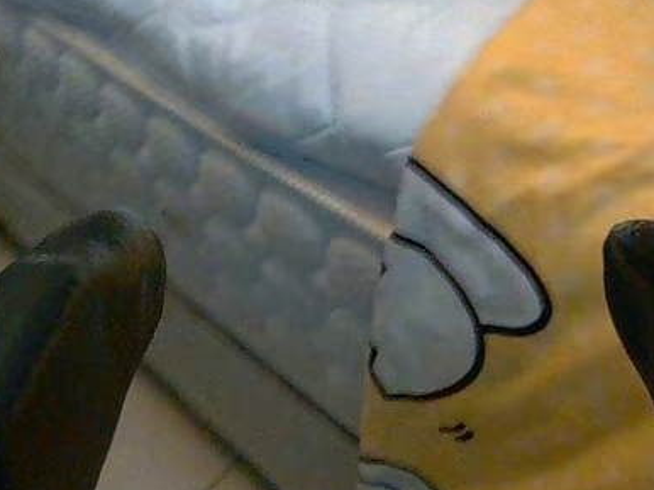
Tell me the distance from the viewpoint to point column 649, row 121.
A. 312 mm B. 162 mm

A

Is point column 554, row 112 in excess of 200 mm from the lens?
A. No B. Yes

B

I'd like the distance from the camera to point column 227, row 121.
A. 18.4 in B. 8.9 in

A

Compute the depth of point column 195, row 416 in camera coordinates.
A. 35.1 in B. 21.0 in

A

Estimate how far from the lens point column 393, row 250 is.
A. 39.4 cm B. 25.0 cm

A

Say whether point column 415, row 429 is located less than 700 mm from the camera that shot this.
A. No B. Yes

B

